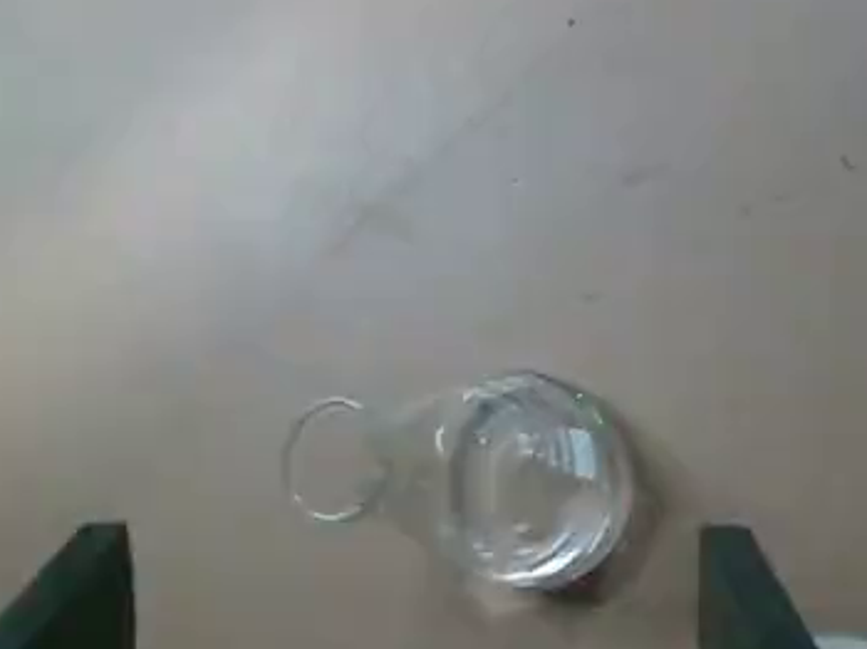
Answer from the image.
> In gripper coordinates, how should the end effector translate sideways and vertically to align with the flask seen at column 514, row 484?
In the end effector's frame, pointing the fingers straight at the flask seen at column 514, row 484 calls for a shift of 2.3 centimeters to the right and 9.2 centimeters down.
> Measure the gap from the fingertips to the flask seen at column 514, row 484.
The flask seen at column 514, row 484 lies roughly 25.4 centimeters from the fingertips.
